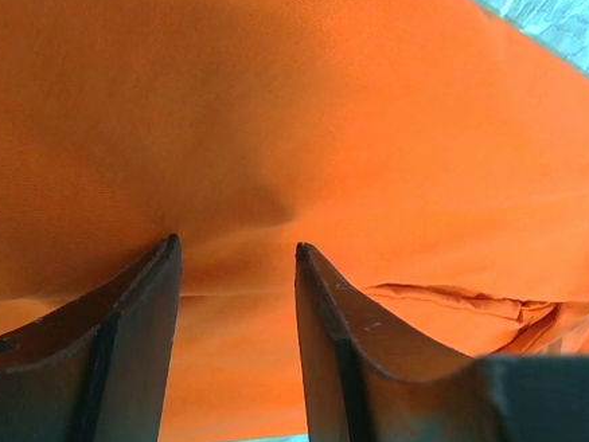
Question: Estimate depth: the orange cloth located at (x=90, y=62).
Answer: 4 in or so.

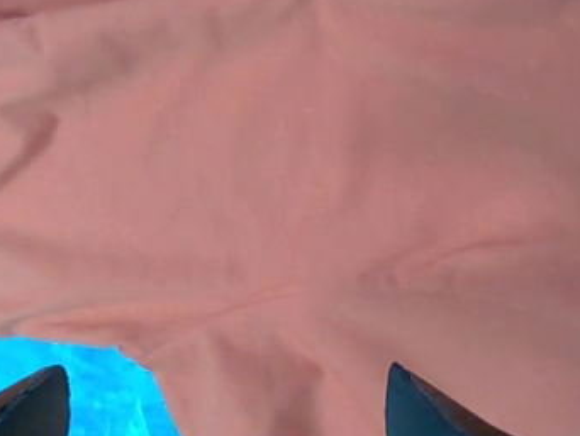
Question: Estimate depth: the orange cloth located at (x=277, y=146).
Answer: 9 in or so.

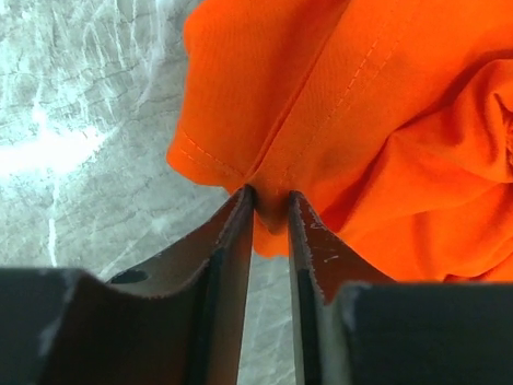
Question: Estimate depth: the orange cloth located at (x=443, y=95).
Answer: 6 in or so.

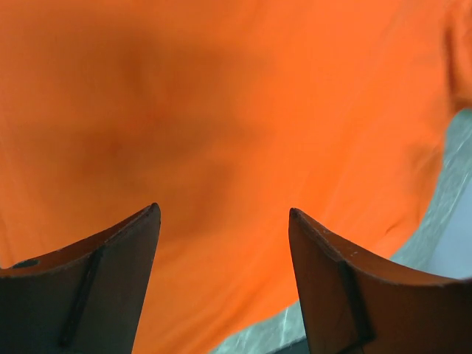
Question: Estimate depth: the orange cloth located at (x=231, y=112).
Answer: 9 in or so.

